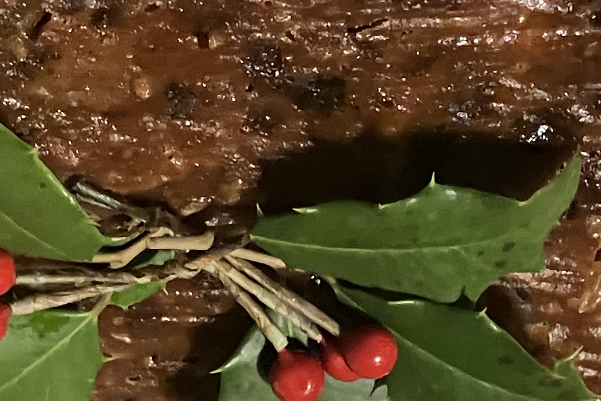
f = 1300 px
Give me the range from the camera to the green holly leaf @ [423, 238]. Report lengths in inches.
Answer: About 7.5 inches
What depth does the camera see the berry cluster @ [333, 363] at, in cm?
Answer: About 20.4 centimeters
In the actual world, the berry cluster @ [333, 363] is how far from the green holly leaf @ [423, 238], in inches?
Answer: About 1.1 inches
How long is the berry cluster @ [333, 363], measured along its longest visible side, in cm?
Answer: About 2.0 centimeters
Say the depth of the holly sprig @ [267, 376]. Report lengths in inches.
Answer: About 8.4 inches
